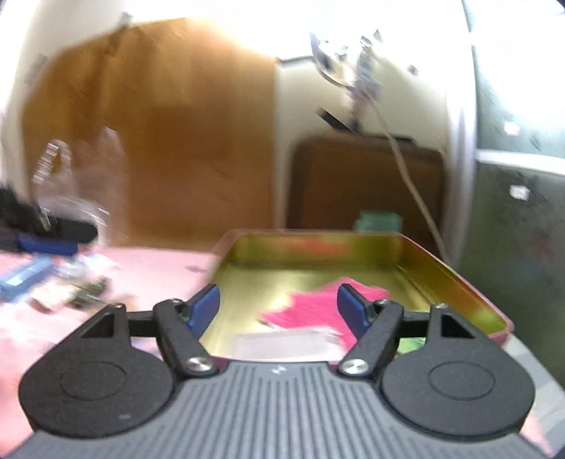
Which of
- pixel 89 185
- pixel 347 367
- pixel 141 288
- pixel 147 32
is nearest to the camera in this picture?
pixel 347 367

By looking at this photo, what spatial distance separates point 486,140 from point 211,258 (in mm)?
607

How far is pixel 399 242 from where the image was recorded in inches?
16.94

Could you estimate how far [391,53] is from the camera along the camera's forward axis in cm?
45.8

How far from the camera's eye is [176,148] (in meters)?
0.50

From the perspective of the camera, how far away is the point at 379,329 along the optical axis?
72 mm

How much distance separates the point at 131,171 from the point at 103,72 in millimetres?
274

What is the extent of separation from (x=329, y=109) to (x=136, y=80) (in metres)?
0.43

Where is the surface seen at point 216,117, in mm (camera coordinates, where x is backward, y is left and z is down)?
(-482, 122, -220)

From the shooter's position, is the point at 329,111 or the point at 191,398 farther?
the point at 329,111

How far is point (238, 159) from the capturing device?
505 mm

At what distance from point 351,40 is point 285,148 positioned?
0.899 ft

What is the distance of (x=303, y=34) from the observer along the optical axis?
44.9cm

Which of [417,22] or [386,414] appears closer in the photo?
[386,414]

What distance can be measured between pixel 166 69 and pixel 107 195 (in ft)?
1.04

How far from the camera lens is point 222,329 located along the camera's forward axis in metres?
0.28

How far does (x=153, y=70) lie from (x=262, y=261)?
1.553 feet

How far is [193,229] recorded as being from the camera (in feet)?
1.80

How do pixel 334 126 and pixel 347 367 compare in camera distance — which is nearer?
pixel 347 367

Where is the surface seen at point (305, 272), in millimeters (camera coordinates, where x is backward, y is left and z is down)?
(-438, -46, 75)

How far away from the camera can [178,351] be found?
0.06 m

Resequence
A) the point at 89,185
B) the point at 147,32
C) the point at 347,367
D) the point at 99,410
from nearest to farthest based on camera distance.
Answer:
1. the point at 99,410
2. the point at 347,367
3. the point at 147,32
4. the point at 89,185

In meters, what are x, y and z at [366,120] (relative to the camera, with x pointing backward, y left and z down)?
(-0.494, -0.183, -0.223)
